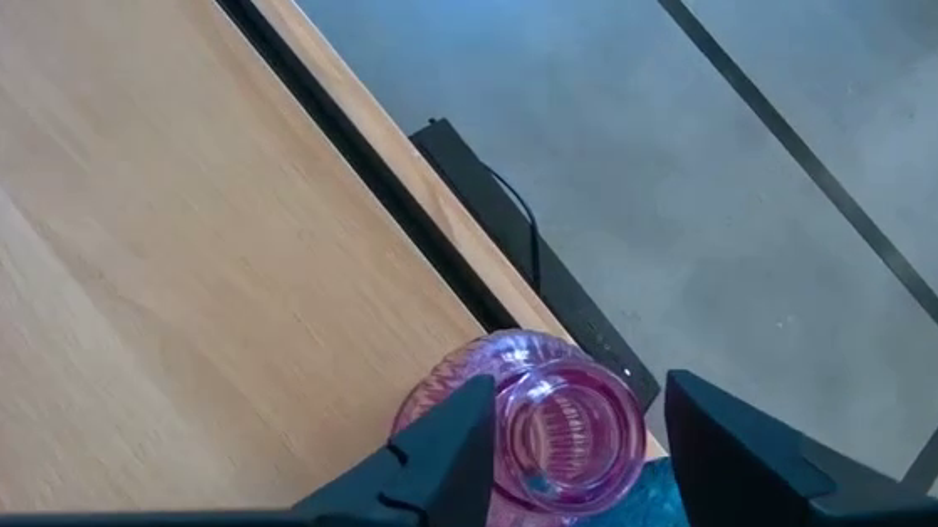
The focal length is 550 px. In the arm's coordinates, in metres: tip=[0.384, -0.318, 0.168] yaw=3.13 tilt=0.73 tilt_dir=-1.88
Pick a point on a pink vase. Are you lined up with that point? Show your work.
Pink vase: pixel (524, 440)
Spot straight below the gripper: (572, 400)
Error right in the image ≈ -0.010 m
Error up in the image ≈ -0.008 m
Image right, in the arm's axes = (cos(yaw), sin(yaw)) = (cos(3.13), sin(3.13)) = (-1.000, 0.012)
Image up, in the arm's axes = (-sin(yaw), cos(yaw)) = (-0.012, -1.000)
Move = error right × image right + error up × image up = -0.010 × (-1.000, 0.012) + (-0.008) × (-0.012, -1.000) = (0.010, 0.008) m
Target = tip + move = (0.384, -0.318) + (0.010, 0.008) = (0.394, -0.310) m
Distance to move = √(0.010² + 0.008²) = 0.013 m
Lined up (within 0.02 m)? 0.013 < 0.02, so yes
